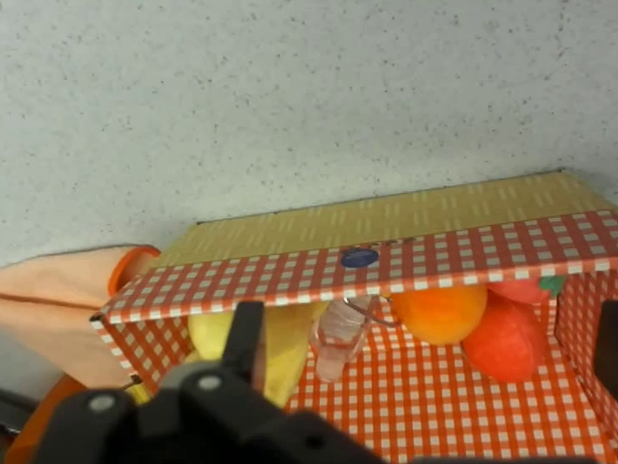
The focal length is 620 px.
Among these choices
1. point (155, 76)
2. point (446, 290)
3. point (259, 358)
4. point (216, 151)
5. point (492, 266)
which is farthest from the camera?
point (216, 151)

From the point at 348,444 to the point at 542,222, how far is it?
0.23 m

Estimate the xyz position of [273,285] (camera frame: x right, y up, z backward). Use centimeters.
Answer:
(-1.7, -2.5, -29.2)

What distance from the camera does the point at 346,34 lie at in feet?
0.99

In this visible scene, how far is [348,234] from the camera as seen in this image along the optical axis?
0.32 m

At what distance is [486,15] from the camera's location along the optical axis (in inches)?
11.46

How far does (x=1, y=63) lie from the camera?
33.1 cm

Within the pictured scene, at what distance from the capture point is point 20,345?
487 mm

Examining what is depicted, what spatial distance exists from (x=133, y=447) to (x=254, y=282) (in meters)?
0.19

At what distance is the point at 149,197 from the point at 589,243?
0.818 feet

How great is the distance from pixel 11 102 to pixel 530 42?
27.7 centimetres

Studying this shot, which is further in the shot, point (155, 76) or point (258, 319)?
point (155, 76)

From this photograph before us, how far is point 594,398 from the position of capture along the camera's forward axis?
1.183ft

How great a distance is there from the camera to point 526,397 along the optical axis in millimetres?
390

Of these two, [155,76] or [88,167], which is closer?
[155,76]

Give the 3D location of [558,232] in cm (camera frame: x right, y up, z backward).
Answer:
(11.2, 0.0, -27.7)

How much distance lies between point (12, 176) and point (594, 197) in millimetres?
332

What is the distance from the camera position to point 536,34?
0.967 feet

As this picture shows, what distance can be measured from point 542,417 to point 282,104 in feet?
0.81

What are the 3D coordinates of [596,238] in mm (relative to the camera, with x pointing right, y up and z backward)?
(122, -3, -262)

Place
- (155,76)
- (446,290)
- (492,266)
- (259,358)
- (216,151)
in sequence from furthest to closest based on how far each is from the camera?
(216,151) → (155,76) → (446,290) → (492,266) → (259,358)

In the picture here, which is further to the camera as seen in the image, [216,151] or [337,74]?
[216,151]

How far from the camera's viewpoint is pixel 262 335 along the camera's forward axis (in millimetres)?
143
